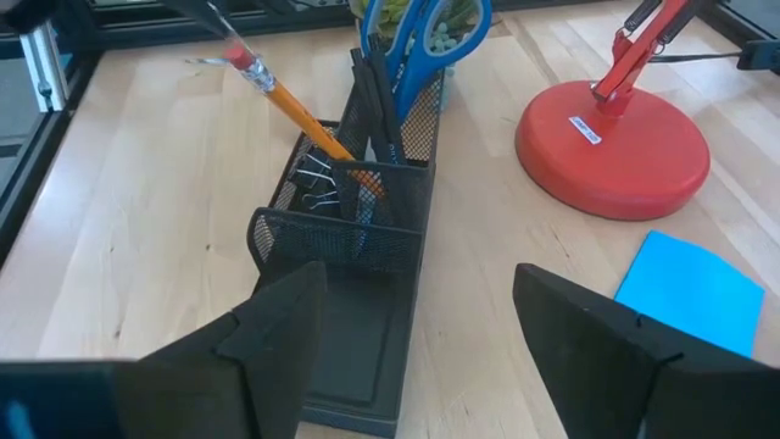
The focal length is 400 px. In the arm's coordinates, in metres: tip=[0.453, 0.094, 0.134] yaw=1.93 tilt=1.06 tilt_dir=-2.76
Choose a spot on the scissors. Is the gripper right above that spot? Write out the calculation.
Scissors: at (427, 61)
Where the gripper would land: (416, 418)
Offset right in the image ≈ 0.013 m
Offset up in the image ≈ 0.174 m
Image right, in the arm's axes = (cos(yaw), sin(yaw)) = (cos(1.93), sin(1.93)) = (-0.352, 0.936)
Image up, in the arm's axes = (-sin(yaw), cos(yaw)) = (-0.936, -0.352)
Move = offset right · image right + offset up · image up = 0.013 · (-0.352, 0.936) + 0.174 · (-0.936, -0.352) = (-0.167, -0.049) m
New position = tip + move = (0.453, 0.094) + (-0.167, -0.049) = (0.286, 0.045) m
Distance to move = √((-0.167)² + (-0.049)²) = 0.174 m
Lined up (within 0.02 m)? 0.174 ≥ 0.02, so no
